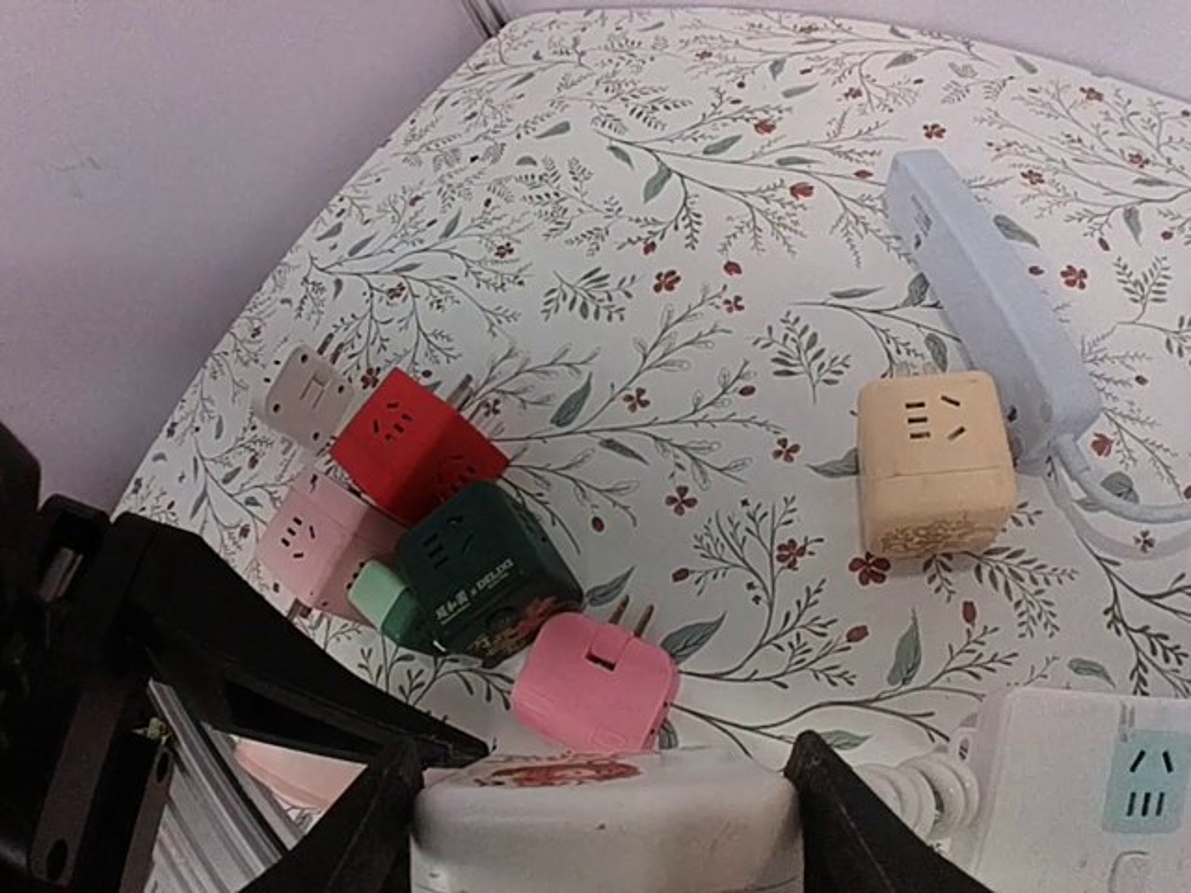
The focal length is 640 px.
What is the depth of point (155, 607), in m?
0.09
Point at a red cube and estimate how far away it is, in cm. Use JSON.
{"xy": [406, 447], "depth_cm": 29.2}
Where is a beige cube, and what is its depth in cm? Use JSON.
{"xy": [936, 464], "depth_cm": 20.4}
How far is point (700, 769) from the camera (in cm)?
8.6
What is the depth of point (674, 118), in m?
0.43
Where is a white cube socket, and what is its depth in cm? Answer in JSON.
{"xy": [304, 400], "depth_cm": 37.3}
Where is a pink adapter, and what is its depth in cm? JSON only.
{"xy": [592, 689], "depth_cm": 25.4}
